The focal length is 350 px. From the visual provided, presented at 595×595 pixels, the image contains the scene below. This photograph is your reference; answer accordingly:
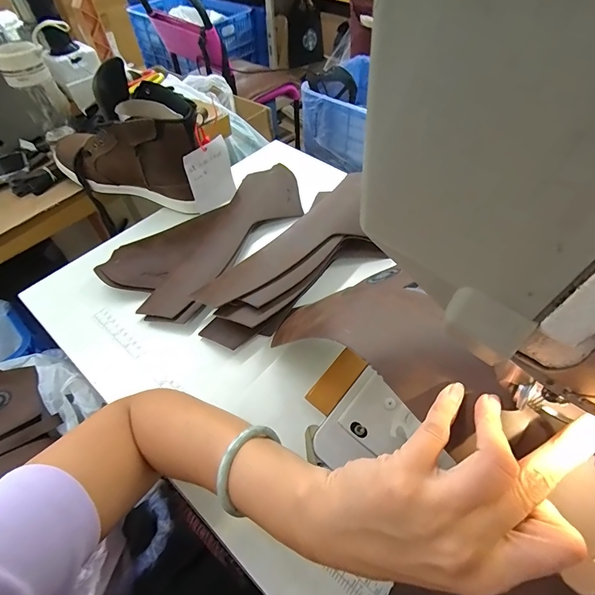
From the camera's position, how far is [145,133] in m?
0.455

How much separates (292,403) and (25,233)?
520 millimetres

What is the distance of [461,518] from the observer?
0.155 m

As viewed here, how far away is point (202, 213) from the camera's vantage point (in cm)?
57.8

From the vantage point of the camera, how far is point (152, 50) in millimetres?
1656

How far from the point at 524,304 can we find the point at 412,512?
11.3 centimetres

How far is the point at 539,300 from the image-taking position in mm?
94

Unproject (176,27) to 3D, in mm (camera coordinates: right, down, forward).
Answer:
(-461, -1024, 1325)

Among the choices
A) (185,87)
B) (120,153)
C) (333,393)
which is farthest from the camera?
(185,87)

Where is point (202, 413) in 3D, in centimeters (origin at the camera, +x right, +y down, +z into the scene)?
(-8.0, 9.8, 29.5)

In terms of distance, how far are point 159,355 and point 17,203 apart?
384 millimetres

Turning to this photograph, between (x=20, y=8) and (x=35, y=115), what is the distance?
184 millimetres

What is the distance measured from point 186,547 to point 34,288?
42.5 centimetres

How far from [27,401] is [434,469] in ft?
1.696

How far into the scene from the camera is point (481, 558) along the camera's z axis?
0.153m

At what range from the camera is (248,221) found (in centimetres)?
54.3

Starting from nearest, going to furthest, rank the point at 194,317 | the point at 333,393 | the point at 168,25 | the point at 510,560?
the point at 510,560
the point at 333,393
the point at 194,317
the point at 168,25

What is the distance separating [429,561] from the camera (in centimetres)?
15.7

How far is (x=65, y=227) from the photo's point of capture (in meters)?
0.617

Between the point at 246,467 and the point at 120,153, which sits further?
the point at 120,153

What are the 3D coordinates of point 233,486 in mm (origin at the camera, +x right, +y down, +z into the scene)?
(-43, 127, 235)

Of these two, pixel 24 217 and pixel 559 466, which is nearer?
pixel 559 466

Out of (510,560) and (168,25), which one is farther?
(168,25)
